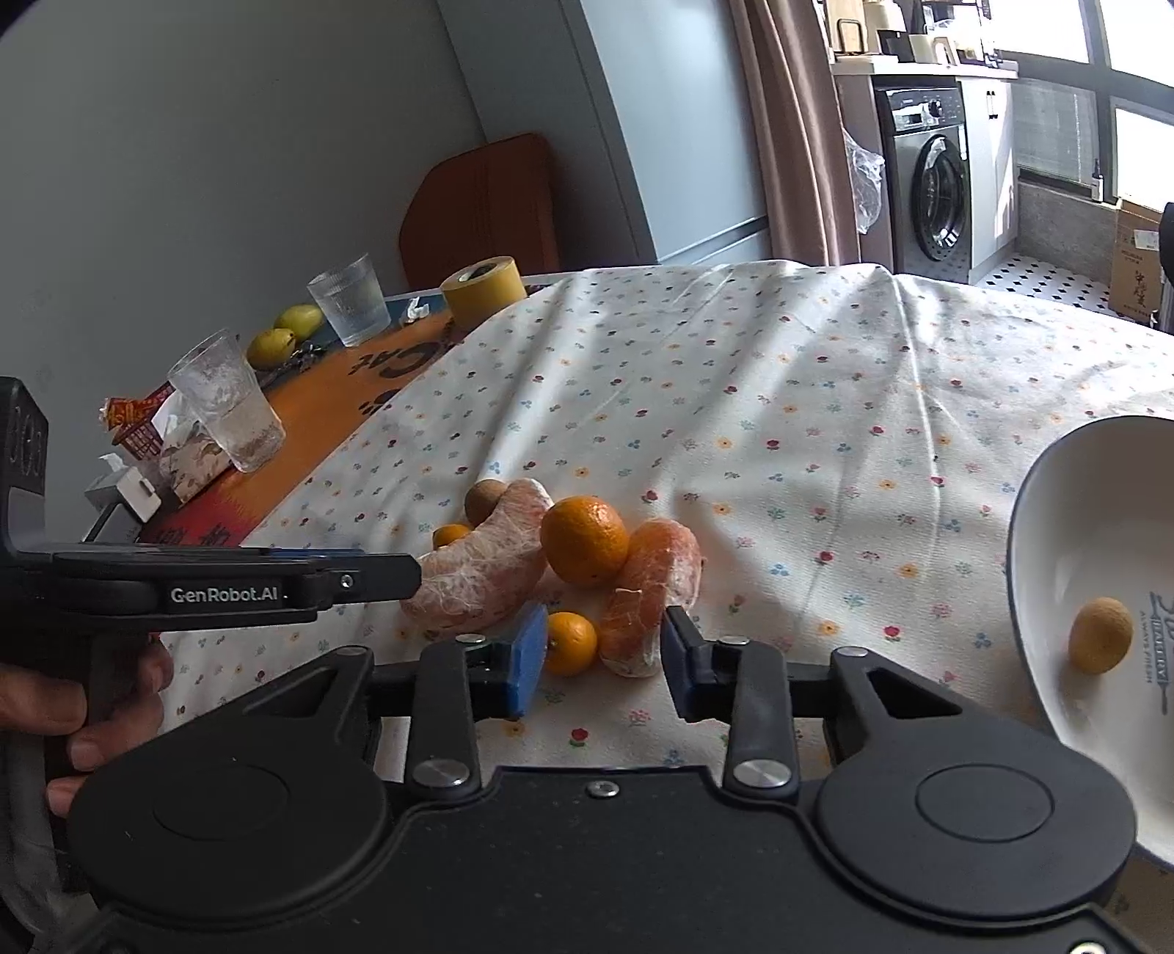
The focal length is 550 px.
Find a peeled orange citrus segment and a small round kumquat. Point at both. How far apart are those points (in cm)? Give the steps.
Peeled orange citrus segment: pixel (646, 595), depth ≈ 20.1 cm
Small round kumquat: pixel (569, 643), depth ≈ 19.7 cm
Difference in the image plane ≈ 3.4 cm
Depth difference = 20.1 − 19.7 = 0.4 cm
Straight-line distance = √(difference in the image plane² + depth difference²) = √(3.4² + 0.4²) = 3.4 cm
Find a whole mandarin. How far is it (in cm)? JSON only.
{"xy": [585, 539], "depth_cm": 21.8}
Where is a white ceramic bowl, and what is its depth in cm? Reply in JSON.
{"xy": [1041, 514], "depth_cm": 15.7}
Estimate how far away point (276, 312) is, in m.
1.048
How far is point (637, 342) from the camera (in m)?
0.397
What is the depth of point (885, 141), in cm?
112.8
